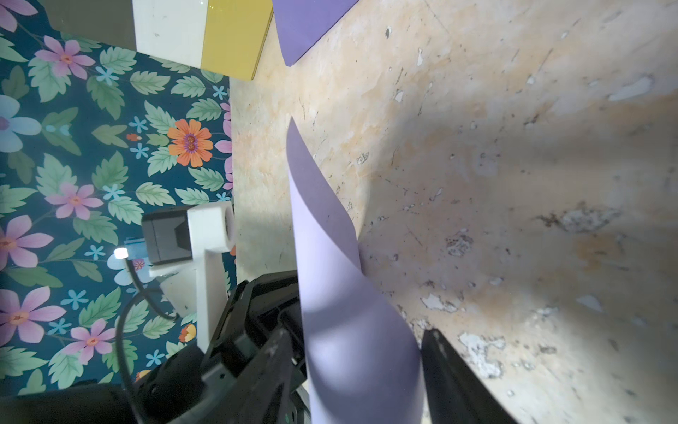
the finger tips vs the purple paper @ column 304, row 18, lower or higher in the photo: lower
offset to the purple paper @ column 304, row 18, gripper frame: left by 4.5 cm, up by 13.6 cm, forward by 21.4 cm
